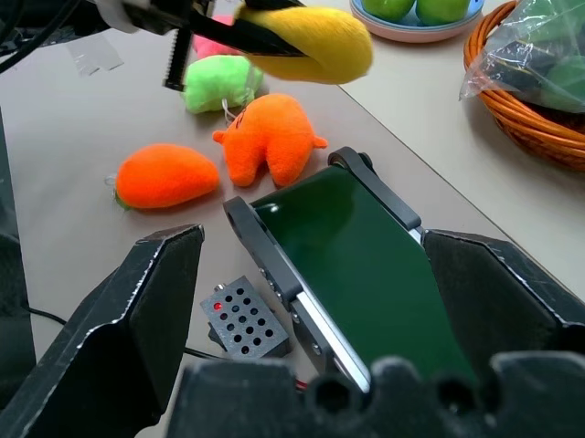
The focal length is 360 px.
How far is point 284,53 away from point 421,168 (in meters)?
0.209

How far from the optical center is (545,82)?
1.054 ft

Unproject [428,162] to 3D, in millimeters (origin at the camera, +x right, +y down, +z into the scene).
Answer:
(145, -56, 371)

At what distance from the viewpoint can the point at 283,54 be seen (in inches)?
8.64

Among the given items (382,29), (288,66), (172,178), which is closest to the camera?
(288,66)

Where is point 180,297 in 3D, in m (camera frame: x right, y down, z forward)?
(-0.024, 0.018, 0.081)

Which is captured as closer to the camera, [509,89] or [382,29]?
[509,89]

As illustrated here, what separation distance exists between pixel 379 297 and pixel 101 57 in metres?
0.518

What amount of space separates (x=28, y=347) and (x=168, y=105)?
29.5 cm

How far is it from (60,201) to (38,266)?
74 millimetres

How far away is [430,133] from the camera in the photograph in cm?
39.7

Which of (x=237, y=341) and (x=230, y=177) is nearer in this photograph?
(x=237, y=341)

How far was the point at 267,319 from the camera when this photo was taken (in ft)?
0.827

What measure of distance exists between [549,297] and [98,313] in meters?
0.074

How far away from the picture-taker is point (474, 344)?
0.256 feet

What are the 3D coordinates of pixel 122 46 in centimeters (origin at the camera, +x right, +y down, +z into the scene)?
(-24.3, -25.5, 53.6)

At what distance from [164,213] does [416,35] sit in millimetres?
396

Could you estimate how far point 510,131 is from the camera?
1.215ft

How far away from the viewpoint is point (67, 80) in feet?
1.602

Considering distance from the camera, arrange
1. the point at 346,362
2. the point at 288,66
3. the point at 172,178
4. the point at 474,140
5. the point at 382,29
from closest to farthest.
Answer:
the point at 346,362, the point at 288,66, the point at 172,178, the point at 474,140, the point at 382,29

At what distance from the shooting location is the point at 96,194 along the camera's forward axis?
0.361 metres

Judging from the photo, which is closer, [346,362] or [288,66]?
[346,362]

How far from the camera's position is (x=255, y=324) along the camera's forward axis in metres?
0.250
